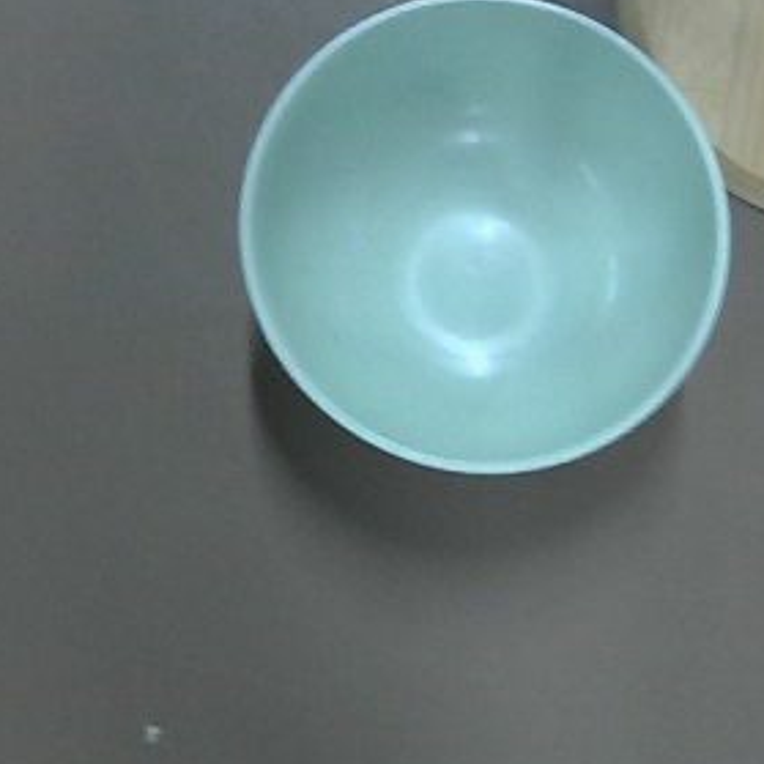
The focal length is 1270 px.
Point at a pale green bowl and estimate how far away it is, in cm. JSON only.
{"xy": [486, 201], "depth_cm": 39.5}
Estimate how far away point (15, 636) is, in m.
0.390
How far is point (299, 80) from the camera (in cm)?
34.8
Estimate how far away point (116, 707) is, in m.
0.389
